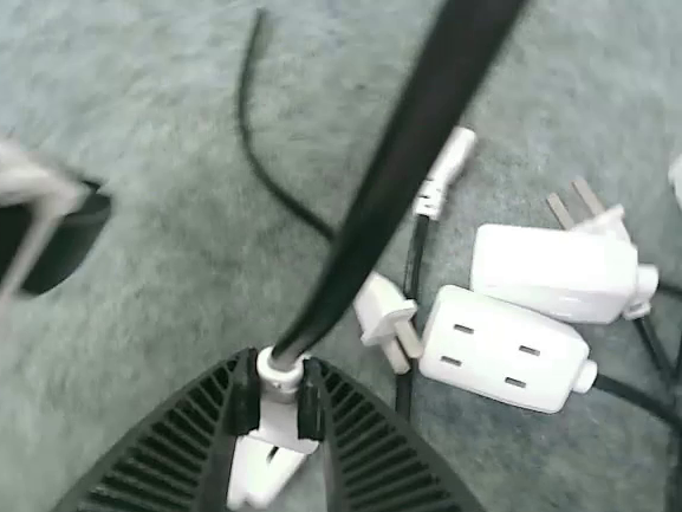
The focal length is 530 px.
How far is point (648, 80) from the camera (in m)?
0.221
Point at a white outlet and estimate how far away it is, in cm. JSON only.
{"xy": [505, 348], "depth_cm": 18.0}
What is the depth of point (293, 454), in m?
0.189
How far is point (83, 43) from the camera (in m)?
0.252
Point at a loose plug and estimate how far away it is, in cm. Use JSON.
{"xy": [381, 310], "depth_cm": 19.3}
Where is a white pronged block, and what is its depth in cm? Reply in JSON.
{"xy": [558, 272], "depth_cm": 18.1}
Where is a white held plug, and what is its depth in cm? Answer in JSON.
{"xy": [266, 454], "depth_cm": 19.0}
